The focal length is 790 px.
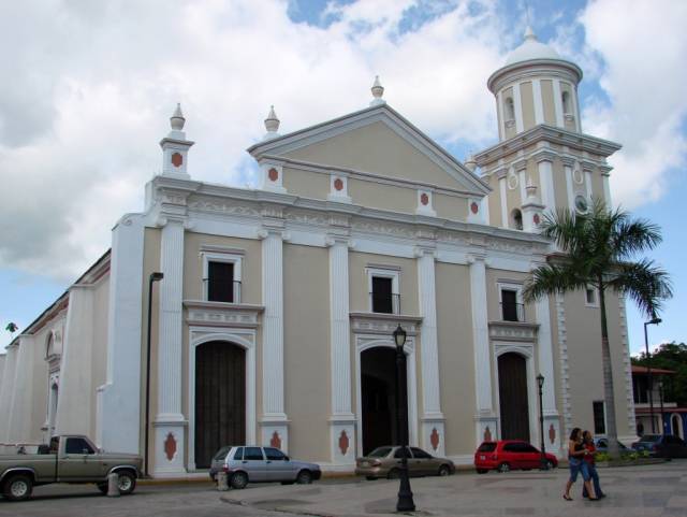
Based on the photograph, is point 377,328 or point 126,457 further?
point 377,328

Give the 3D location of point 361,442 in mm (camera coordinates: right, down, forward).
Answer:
(655, 6793, 29141)

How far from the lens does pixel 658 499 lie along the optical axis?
15547 millimetres

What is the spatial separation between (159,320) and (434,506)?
12861mm

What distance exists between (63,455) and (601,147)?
101 feet

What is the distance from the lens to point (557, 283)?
98.3 feet

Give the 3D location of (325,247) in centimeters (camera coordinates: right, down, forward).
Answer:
(-68, -41, 3008)

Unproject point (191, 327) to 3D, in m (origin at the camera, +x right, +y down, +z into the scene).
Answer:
(-5.11, 2.31, 26.50)

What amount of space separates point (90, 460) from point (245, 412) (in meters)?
7.79

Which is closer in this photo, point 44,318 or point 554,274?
point 554,274

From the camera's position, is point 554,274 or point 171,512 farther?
point 554,274

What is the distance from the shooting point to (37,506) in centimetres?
1731

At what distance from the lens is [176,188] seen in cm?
2681

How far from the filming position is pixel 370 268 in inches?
1219

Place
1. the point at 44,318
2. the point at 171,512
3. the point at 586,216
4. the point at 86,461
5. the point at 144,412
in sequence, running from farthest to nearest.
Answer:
1. the point at 44,318
2. the point at 586,216
3. the point at 144,412
4. the point at 86,461
5. the point at 171,512

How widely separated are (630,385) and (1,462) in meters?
29.3

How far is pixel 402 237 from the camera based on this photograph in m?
32.1

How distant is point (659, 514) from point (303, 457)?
1601 cm

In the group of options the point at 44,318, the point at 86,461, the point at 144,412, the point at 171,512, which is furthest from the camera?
the point at 44,318

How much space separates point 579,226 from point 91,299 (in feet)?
63.4

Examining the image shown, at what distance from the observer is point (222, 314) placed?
27.1 meters

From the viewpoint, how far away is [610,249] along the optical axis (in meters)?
29.0

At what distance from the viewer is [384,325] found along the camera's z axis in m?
30.5
